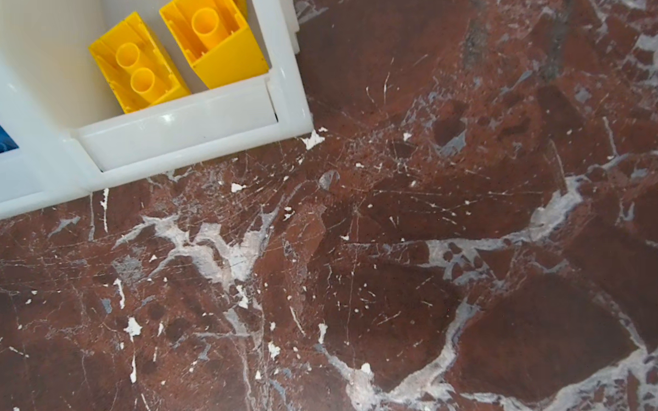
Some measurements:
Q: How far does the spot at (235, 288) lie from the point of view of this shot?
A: ~21 centimetres.
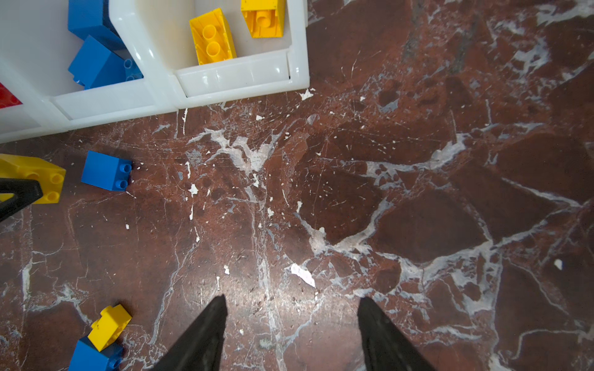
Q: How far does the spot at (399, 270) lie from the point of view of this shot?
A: ~18 centimetres.
